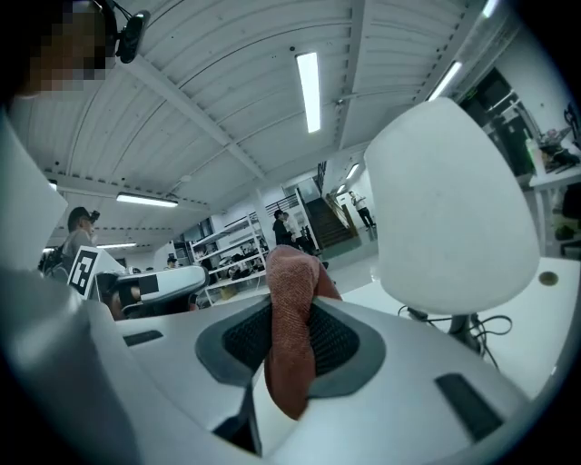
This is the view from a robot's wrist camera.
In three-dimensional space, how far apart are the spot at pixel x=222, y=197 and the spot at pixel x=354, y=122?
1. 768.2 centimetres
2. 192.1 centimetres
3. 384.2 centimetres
3

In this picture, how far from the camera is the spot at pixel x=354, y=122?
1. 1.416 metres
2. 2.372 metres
2

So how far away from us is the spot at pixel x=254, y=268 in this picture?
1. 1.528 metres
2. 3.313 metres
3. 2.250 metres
2

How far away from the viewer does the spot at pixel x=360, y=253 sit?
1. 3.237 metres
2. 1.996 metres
1

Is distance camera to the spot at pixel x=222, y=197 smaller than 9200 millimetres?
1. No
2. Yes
2

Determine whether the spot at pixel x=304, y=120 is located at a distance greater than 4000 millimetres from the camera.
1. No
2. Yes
1

